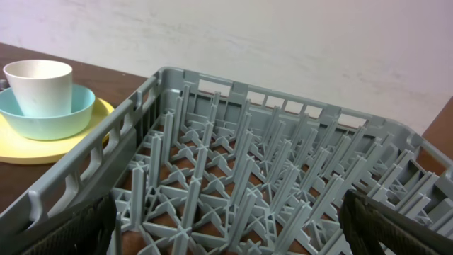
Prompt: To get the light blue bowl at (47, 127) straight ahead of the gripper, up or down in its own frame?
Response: down

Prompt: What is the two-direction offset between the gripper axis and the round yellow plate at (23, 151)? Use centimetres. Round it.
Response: left by 27 cm, down by 8 cm

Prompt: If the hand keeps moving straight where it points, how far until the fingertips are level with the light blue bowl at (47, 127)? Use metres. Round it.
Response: 0.20 m

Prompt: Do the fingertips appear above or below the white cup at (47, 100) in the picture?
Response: below

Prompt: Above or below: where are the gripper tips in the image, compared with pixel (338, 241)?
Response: above

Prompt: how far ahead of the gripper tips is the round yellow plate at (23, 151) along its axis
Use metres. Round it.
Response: 0.18 m

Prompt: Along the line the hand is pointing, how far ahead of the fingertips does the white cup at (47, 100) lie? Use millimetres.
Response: 227 mm

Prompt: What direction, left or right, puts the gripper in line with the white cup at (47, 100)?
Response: left

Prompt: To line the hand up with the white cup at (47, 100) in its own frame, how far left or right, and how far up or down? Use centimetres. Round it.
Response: left by 25 cm, down by 3 cm

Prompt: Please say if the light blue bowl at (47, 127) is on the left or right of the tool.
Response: left

